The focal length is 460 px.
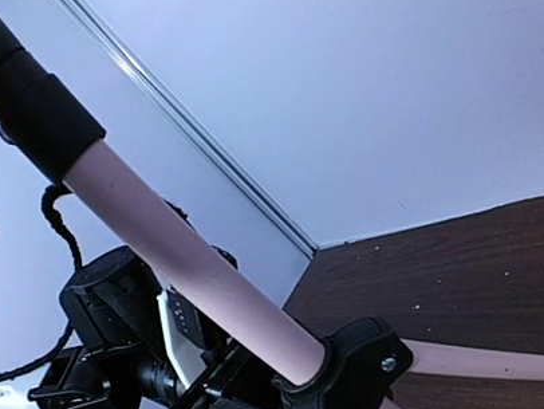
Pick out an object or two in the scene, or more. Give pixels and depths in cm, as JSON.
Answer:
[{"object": "hub", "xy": [339, 402], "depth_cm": 15.1}]

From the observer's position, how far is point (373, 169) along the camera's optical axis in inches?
29.06

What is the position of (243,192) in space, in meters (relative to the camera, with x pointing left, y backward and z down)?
(0.062, -0.982, -0.026)

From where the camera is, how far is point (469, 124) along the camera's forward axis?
566 mm

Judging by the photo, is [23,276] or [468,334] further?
[23,276]

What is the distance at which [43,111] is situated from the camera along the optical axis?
14.3 cm

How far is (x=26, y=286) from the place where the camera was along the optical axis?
712mm

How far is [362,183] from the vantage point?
77.7 cm

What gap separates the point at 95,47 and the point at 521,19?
31.05 inches

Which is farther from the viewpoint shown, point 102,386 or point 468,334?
point 468,334

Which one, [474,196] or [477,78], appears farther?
[474,196]

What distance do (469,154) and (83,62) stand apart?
2.431 ft

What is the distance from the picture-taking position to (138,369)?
0.309 m

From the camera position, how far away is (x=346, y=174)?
78.8 cm

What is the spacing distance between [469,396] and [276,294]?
59.1 cm

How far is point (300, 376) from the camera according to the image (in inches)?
6.25

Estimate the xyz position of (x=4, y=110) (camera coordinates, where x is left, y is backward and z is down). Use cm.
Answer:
(9.5, -14.0, -3.3)

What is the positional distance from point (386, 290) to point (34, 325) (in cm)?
60.0
